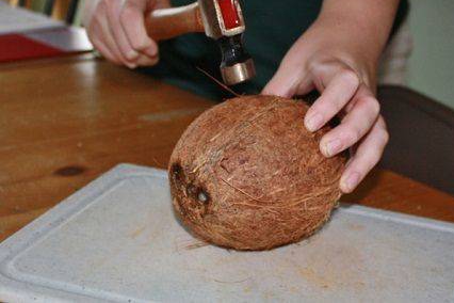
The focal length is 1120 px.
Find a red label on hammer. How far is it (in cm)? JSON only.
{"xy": [229, 12], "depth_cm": 88.1}
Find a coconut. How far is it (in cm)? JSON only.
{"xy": [254, 174], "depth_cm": 83.4}
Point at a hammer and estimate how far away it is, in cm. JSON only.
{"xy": [208, 13], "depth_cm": 89.8}
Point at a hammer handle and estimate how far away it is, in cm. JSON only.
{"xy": [174, 21], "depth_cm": 99.1}
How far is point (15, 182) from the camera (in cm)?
97.1
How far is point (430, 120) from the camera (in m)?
1.126
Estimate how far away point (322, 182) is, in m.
0.857
